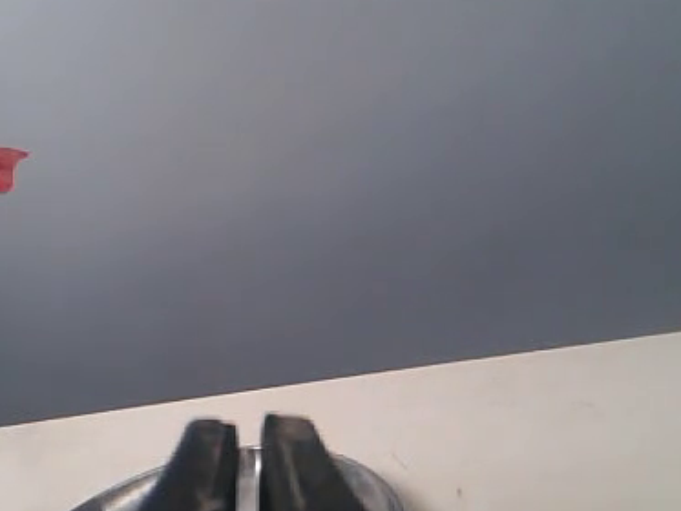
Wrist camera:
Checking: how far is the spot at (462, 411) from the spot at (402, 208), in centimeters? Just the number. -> 35.5
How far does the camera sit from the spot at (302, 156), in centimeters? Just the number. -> 95.5
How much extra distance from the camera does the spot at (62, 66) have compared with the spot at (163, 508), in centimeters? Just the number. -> 86.3
